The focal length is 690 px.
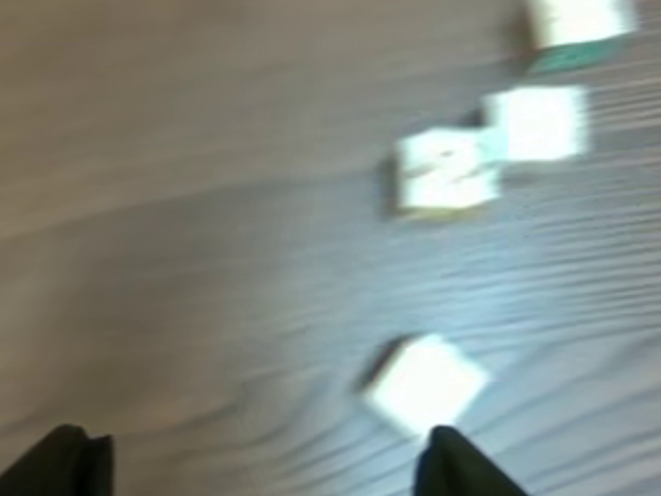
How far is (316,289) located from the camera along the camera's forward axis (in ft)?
1.01

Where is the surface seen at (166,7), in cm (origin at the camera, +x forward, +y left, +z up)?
(32.6, 8.1, 11.8)

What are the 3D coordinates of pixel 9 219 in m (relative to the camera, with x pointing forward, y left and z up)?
(0.304, 0.150, 0.013)

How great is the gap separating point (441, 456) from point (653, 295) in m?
0.26

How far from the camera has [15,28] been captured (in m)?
0.32

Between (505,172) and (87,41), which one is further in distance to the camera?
(87,41)

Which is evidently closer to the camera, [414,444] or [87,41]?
[414,444]

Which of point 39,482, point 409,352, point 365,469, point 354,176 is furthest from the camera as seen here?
point 354,176

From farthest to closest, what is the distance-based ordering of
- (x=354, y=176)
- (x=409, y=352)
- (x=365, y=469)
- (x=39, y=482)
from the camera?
(x=354, y=176), (x=365, y=469), (x=409, y=352), (x=39, y=482)

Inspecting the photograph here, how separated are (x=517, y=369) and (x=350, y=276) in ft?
0.26

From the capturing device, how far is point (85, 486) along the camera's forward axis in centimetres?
8.7

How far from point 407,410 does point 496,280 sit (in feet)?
0.25

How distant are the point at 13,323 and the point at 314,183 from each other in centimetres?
15.0

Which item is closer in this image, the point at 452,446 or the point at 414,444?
the point at 452,446

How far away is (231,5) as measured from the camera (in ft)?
1.08

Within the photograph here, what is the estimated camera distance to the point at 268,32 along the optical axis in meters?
0.33

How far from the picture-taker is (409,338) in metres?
0.30

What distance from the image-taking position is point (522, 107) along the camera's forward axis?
0.29m

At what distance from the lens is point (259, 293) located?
1.001 feet

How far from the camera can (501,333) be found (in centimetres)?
30.9

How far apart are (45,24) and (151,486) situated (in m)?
0.22

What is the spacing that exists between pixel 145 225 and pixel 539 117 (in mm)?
176

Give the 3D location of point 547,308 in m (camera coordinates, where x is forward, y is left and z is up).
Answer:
(0.313, -0.092, -0.026)
